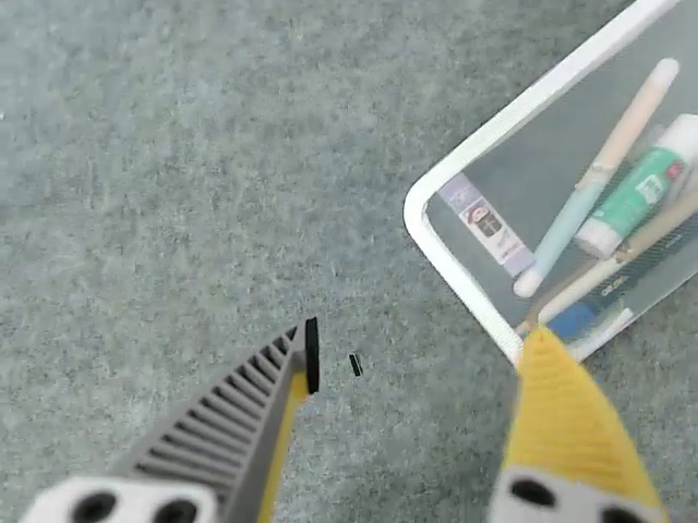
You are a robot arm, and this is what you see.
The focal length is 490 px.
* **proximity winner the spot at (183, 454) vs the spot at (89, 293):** the spot at (183, 454)
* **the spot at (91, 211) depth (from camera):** 26.4 cm
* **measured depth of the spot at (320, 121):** 26.3 cm
